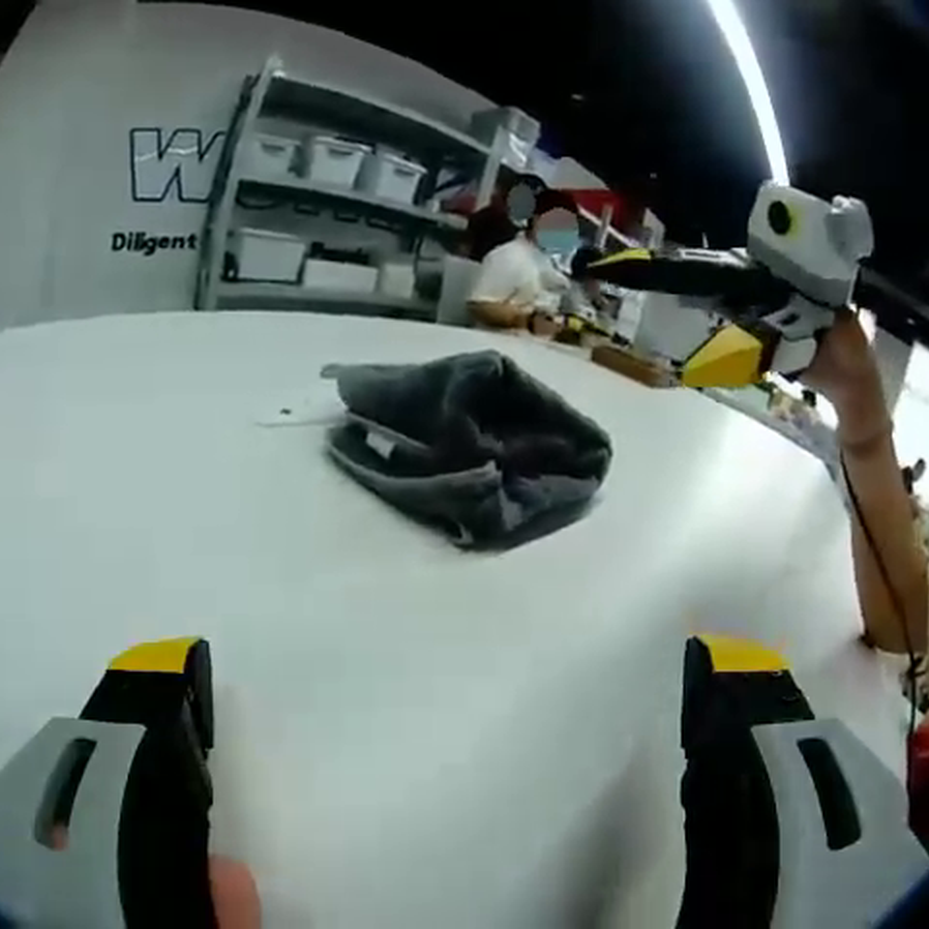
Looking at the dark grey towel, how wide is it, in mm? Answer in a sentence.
The dark grey towel has a width of 110 millimeters.
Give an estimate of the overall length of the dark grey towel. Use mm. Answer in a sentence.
The span of the dark grey towel along its longest direction is 201 millimeters.
